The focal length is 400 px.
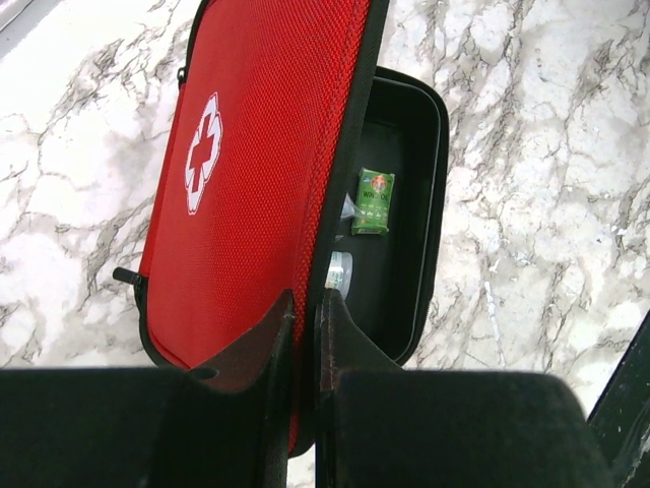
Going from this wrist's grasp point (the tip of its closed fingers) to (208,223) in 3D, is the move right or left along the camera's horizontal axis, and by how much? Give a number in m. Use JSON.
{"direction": "left", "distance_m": 0.046}

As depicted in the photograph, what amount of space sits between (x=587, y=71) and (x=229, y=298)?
0.520 metres

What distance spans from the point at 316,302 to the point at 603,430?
45.3 cm

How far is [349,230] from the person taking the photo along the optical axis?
39.2 cm

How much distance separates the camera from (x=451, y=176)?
1.416ft

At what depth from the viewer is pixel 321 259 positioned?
0.125 metres

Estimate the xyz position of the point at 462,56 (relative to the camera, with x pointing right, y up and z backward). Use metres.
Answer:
(0.152, 0.219, -0.450)

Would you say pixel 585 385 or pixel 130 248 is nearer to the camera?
pixel 130 248

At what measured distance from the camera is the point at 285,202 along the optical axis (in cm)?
13.8

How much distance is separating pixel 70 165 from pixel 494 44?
0.476 metres

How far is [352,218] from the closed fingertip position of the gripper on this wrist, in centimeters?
24.2

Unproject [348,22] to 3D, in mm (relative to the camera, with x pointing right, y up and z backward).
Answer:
(6, 72, -127)

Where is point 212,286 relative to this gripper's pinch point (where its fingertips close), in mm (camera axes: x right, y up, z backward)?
(-41, 3, -17)

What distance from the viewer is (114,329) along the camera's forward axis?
1.226 feet

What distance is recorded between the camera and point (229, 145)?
17.0 centimetres

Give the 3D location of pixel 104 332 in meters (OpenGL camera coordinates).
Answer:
(-0.212, -0.079, -0.373)

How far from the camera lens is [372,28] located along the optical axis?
12.7cm

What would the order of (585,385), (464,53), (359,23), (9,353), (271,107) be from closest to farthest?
(359,23), (271,107), (9,353), (585,385), (464,53)

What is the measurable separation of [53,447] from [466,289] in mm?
424

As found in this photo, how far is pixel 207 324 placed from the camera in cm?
16.7

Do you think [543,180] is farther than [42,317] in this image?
Yes

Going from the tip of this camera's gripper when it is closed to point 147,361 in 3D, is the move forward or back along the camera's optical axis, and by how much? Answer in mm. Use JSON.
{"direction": "forward", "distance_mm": 222}

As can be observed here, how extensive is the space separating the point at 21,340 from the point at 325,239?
37.9 cm

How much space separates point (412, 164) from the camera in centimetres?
39.3

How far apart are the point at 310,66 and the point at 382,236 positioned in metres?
0.273

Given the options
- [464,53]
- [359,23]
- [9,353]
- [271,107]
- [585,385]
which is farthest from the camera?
[464,53]
